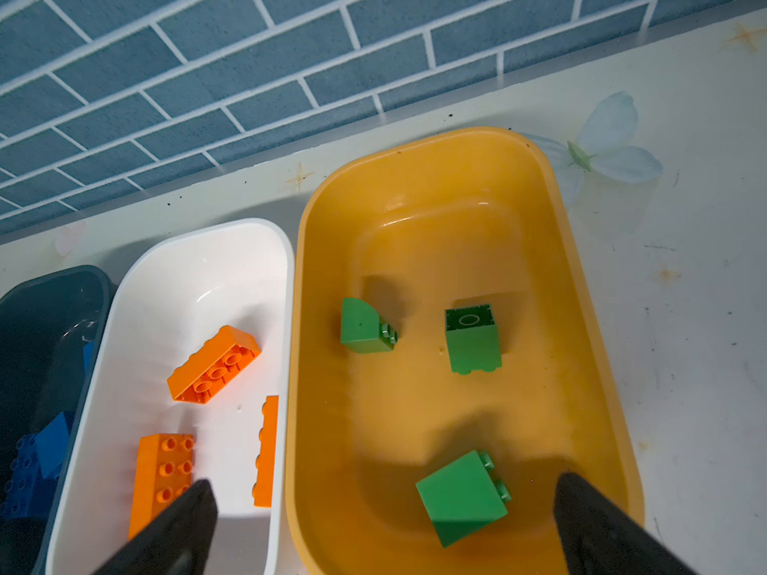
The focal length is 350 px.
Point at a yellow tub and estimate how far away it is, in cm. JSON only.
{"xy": [436, 227], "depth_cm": 27.9}
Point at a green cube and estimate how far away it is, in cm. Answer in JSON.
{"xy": [463, 498], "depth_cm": 18.3}
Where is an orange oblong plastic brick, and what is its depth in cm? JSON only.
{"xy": [231, 349], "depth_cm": 27.2}
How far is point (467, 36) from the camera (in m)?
0.311
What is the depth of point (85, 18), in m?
0.283
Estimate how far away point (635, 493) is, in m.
0.139
